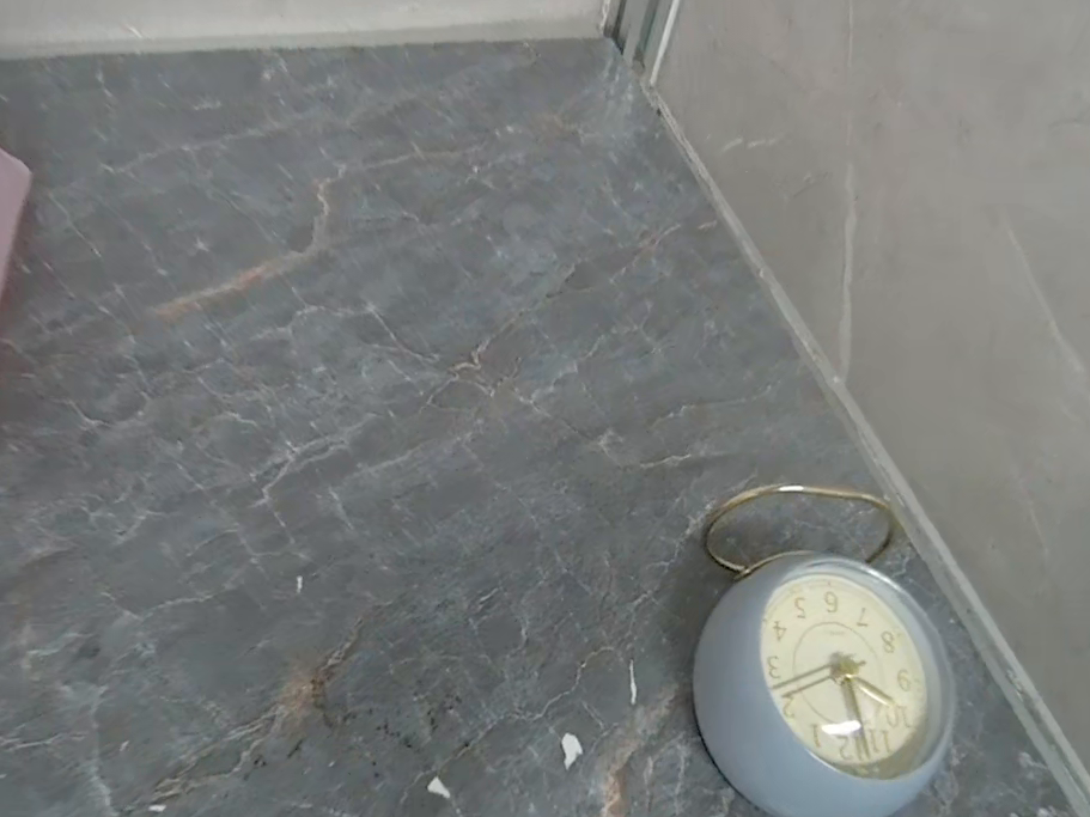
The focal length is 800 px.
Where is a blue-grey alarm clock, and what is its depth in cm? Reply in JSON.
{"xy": [821, 651], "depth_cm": 27.9}
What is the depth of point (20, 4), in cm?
40.6
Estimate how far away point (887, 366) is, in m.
0.443
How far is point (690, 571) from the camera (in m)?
0.335
